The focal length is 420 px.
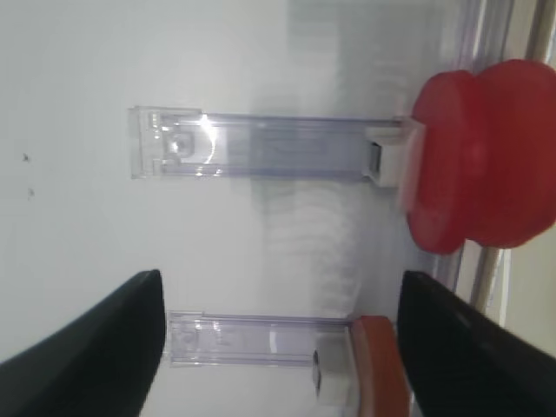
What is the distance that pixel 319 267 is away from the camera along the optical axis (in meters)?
0.262

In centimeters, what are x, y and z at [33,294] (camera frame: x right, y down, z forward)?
(-15.5, 6.6, 27.0)

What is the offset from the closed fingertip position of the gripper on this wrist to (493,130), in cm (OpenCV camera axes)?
(7.9, -5.0, 3.9)

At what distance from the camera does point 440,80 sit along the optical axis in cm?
17.9

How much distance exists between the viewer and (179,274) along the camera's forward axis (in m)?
0.265

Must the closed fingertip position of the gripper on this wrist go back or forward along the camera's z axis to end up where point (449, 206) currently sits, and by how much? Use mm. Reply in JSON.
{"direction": "forward", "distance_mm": 42}

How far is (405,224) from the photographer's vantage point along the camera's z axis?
0.251 metres

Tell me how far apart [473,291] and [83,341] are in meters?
0.239

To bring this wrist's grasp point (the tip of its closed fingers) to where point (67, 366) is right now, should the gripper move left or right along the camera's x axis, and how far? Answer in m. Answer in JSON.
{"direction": "left", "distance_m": 0.037}

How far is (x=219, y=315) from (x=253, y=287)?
0.098 ft

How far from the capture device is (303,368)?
284 millimetres

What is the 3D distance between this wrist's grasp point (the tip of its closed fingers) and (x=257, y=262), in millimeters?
142

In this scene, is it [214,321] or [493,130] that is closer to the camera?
[493,130]

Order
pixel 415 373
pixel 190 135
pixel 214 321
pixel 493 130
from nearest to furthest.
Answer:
pixel 415 373 < pixel 493 130 < pixel 190 135 < pixel 214 321

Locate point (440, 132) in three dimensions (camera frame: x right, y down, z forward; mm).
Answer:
(65, -23, 173)

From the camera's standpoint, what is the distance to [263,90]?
0.754ft

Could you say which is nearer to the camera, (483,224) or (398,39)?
(483,224)

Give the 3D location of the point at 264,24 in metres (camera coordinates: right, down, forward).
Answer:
(-0.007, -0.084, 0.220)

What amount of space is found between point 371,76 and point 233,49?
7.4 centimetres

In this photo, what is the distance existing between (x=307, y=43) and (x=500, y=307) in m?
0.197

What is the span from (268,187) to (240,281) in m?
0.065

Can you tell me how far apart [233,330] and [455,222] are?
0.551 feet

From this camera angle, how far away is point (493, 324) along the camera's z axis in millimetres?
88

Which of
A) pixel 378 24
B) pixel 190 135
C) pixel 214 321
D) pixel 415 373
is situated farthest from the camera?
pixel 214 321

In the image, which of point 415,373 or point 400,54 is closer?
point 415,373

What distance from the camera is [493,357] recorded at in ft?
0.245

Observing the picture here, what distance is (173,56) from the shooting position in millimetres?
226
